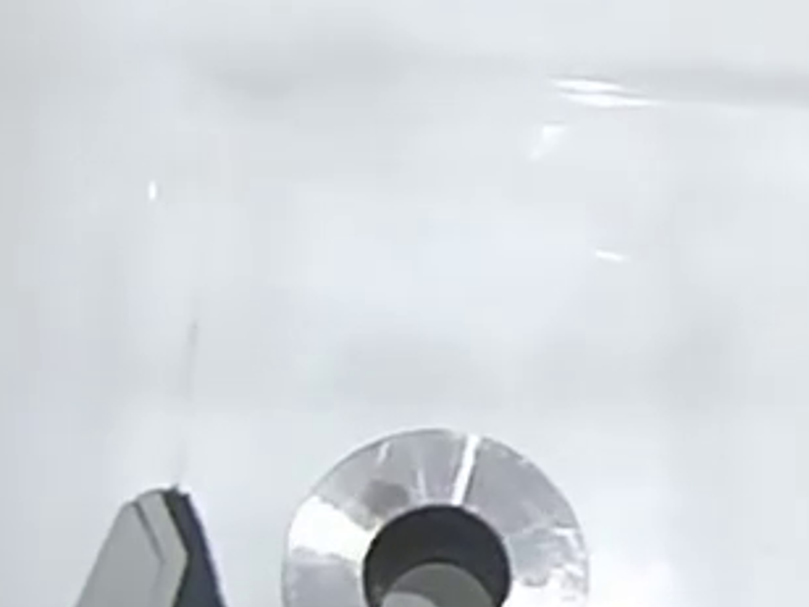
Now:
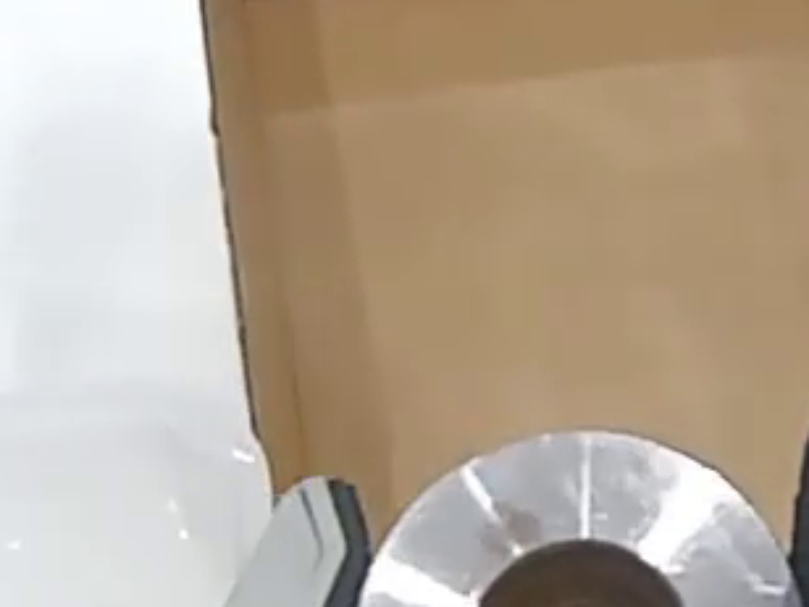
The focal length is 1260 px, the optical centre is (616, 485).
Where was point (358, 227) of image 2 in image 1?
out of view
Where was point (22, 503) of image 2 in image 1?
out of view
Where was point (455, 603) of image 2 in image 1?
moved
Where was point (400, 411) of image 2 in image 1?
out of view
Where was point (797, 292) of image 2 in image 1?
out of view
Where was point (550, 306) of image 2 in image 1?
out of view
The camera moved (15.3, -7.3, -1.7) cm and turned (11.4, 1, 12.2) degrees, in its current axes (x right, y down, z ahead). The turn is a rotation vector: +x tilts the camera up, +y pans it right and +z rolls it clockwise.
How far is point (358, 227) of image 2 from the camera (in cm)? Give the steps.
In image 1: out of view, so can't triangulate
Depth ≈ 31.4 cm
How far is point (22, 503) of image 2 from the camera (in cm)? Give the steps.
In image 1: out of view, so can't triangulate
Depth ≈ 20.8 cm
